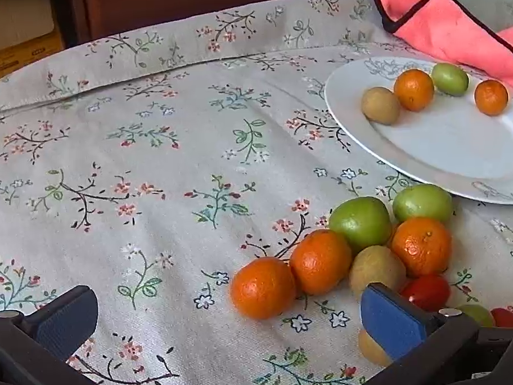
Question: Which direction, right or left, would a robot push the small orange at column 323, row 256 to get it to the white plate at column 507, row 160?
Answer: right

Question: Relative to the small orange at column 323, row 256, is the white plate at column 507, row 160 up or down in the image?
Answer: up

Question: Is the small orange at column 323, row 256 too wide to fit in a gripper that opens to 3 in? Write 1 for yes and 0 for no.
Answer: 0

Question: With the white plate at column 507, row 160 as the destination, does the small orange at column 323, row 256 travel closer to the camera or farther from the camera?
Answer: farther

